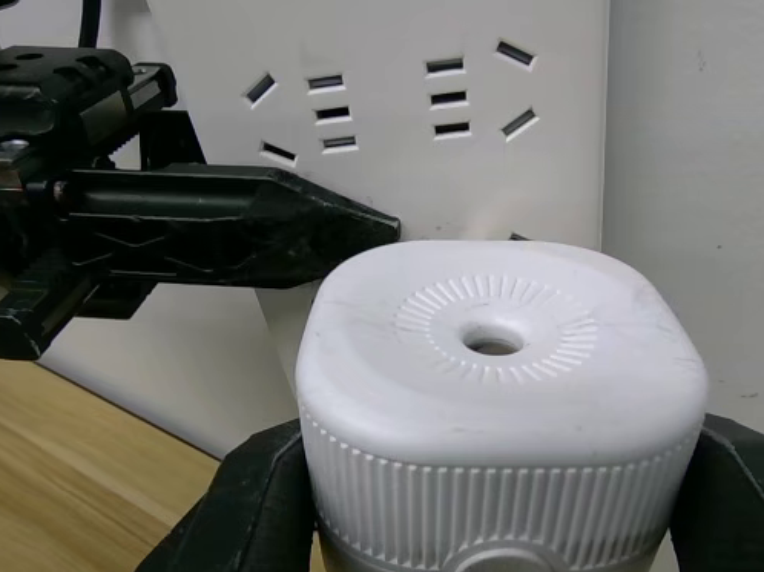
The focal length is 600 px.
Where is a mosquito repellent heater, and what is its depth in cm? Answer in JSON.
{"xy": [500, 416], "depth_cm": 7.0}
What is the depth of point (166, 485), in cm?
40.9
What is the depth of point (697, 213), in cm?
15.8
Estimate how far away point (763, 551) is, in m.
0.07
